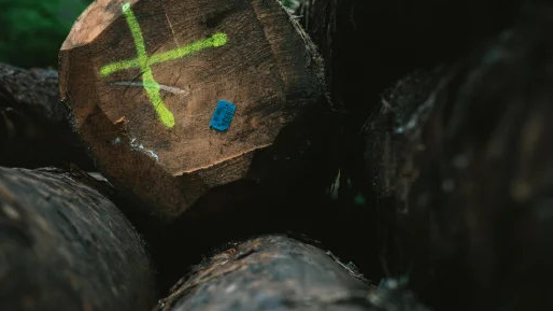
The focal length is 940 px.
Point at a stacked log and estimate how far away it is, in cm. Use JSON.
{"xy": [199, 96], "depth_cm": 122.3}
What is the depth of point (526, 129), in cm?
87.1
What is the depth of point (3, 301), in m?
0.909
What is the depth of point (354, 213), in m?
1.325
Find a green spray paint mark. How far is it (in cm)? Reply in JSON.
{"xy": [155, 60], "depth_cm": 122.8}
